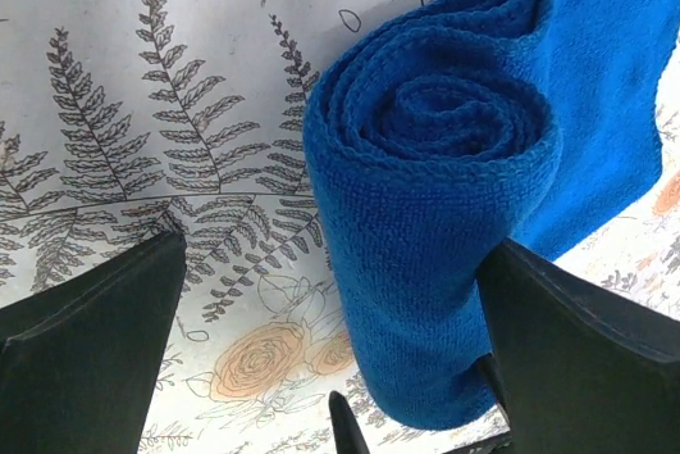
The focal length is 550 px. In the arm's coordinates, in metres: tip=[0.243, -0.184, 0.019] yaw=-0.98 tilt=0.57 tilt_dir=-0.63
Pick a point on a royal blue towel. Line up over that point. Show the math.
Royal blue towel: at (483, 135)
Spot straight below the gripper: (326, 241)
Gap right in the image ~ 0.034 m
Gap up in the image ~ 0.033 m
Image right, in the arm's axes = (cos(yaw), sin(yaw)) = (cos(-0.98), sin(-0.98)) = (0.557, -0.830)
Image up, in the arm's axes = (-sin(yaw), cos(yaw)) = (0.830, 0.557)
Move = gap right * image right + gap up * image up = 0.034 * (0.557, -0.830) + 0.033 * (0.830, 0.557) = (0.046, -0.010) m
Target = tip + move = (0.243, -0.184) + (0.046, -0.010) = (0.289, -0.194) m
Length of the move = sqrt(0.046**2 + (-0.010)**2) = 0.047 m
Lined up before moving (within 0.02 m)? 0.047 >= 0.02, so no
